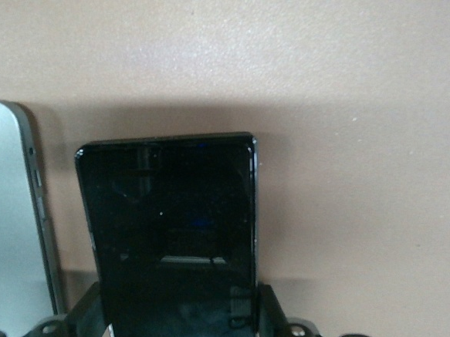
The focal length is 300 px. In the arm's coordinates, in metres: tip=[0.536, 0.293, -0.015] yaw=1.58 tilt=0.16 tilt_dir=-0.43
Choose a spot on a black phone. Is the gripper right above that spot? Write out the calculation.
Black phone: pixel (176, 247)
Spot straight below the gripper: (185, 294)
Error right in the image: about 0.000 m
Error up in the image: about 0.043 m
Image right, in the arm's axes = (cos(yaw), sin(yaw)) = (cos(1.58), sin(1.58)) = (-0.009, 1.000)
Image up, in the arm's axes = (-sin(yaw), cos(yaw)) = (-1.000, -0.009)
Move = error right * image right + error up * image up = 0.000 * (-0.009, 1.000) + 0.043 * (-1.000, -0.009) = (-0.043, 0.000) m
Goal = tip + move = (0.536, 0.293) + (-0.043, 0.000) = (0.493, 0.293) m
Length of the move = sqrt((-0.043)^2 + 0.000^2) = 0.043 m
Lined up (within 0.02 m)? 0.043 >= 0.02, so no
